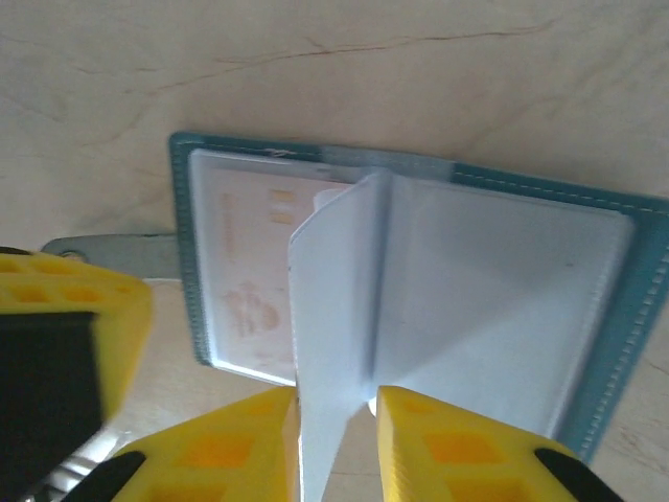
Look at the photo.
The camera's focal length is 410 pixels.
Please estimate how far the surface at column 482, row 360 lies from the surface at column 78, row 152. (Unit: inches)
6.9 inches
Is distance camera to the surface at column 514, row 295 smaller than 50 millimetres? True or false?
False
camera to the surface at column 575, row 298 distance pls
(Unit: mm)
125 millimetres
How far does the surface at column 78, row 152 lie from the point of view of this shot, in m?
0.166 metres
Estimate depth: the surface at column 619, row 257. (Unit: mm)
119 millimetres
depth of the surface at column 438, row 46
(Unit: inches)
4.5 inches
